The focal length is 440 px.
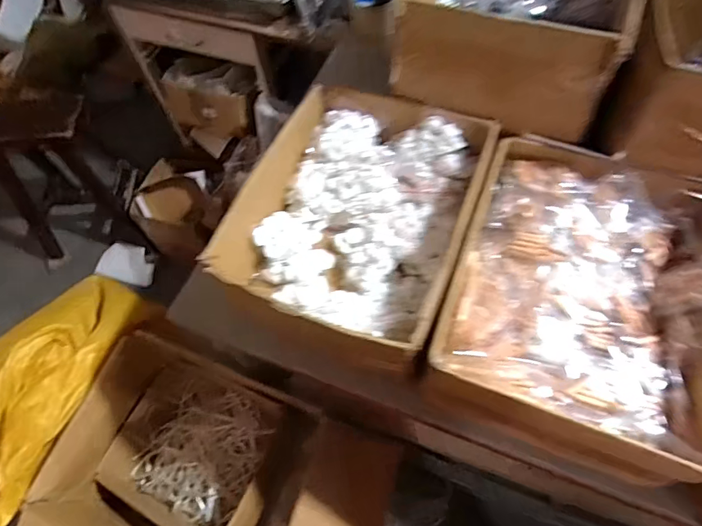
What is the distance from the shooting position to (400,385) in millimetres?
522

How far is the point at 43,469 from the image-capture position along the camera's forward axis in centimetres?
71.9

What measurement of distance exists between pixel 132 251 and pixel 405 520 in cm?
118.0

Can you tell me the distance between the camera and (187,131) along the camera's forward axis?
56.70 inches

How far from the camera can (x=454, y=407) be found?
0.50 m

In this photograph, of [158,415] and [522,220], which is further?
[158,415]

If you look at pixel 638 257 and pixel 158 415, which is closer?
pixel 638 257

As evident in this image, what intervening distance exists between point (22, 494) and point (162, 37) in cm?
100.4

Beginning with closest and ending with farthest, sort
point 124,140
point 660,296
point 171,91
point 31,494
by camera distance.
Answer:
point 660,296 → point 31,494 → point 171,91 → point 124,140

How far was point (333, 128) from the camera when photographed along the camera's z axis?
0.60 m

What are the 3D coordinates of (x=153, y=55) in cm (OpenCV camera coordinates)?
(-52.6, -55.3, 118.2)

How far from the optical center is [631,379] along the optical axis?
42.9 centimetres

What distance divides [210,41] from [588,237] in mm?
978

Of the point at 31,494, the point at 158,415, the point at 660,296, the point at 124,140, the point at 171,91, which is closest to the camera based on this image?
the point at 660,296

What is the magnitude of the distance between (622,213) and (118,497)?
983 millimetres

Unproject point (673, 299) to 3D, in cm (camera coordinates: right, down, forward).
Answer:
(34.3, 3.9, 47.4)

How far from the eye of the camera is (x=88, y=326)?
88.9cm

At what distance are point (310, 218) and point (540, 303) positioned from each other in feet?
1.00

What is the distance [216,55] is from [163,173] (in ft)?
1.70

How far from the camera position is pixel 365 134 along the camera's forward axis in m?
0.60

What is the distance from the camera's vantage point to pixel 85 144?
1.89m

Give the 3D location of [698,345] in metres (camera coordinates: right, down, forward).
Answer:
(0.332, 0.079, 0.425)
